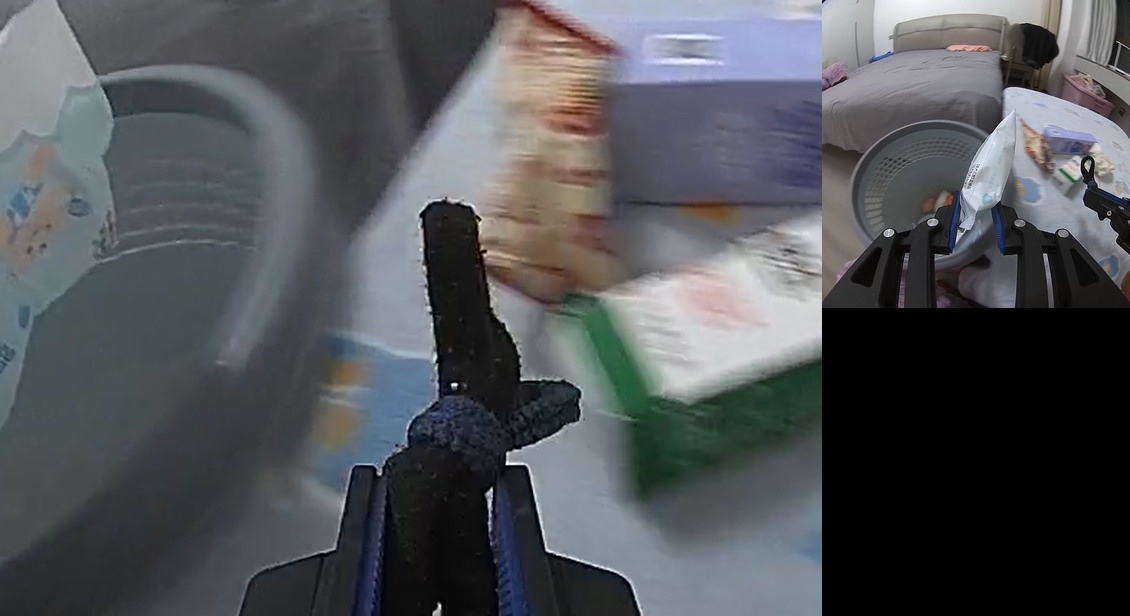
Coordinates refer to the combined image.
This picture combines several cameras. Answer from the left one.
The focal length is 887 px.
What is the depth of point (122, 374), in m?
0.451
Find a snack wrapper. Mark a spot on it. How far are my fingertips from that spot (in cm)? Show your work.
Where the fingertips would meet: at (442, 540), depth ≈ 12.9 cm
Snack wrapper: at (544, 162), depth ≈ 23.2 cm
Forward = object depth - fingertip depth = 23.2 - 12.9 = 10.3 cm
Right of the fingertips ≈ 2.8 cm
Down from the fingertips ≈ -7.2 cm
Straight-line distance = √(forward² + right² + down²) = √(10.3² + 2.8² + (-7.2)²) = 12.9 cm
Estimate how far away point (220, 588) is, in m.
0.203
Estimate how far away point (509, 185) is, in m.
0.232
